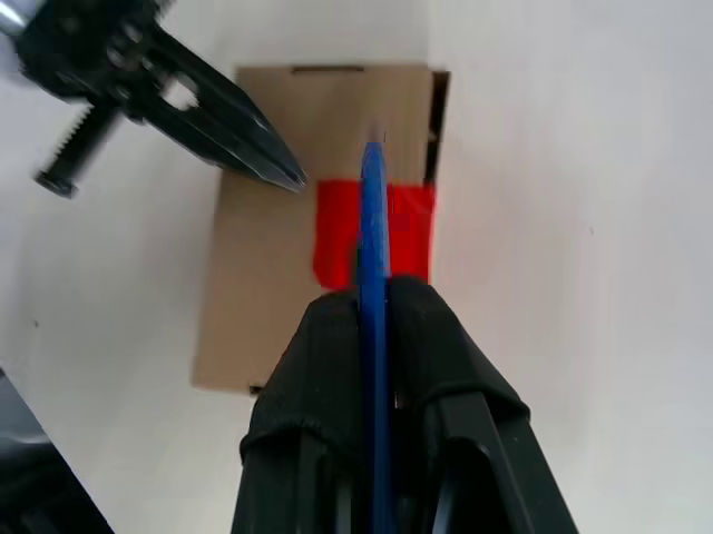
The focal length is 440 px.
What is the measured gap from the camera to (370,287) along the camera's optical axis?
0.081 m

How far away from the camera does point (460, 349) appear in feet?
0.213

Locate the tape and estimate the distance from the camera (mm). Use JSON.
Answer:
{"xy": [334, 234], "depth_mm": 167}

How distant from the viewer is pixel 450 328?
69 mm

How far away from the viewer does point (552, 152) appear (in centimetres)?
23.4

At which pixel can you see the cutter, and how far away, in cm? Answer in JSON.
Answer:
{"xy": [371, 221], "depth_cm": 9.4}

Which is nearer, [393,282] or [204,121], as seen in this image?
[393,282]

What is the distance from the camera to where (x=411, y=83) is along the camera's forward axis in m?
0.169

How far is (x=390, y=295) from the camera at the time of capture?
0.080m

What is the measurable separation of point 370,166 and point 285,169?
62 mm

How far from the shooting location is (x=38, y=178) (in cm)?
16.7

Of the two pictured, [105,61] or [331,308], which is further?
[105,61]

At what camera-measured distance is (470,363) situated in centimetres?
6.3

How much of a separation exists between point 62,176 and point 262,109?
82mm

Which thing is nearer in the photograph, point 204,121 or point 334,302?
point 334,302

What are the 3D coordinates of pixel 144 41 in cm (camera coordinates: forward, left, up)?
(15.4, 7.2, 7.9)

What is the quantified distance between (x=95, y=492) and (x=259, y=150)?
23.6cm

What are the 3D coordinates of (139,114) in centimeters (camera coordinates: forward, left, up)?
(16.3, 7.8, 5.7)

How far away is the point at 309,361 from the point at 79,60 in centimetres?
14.1
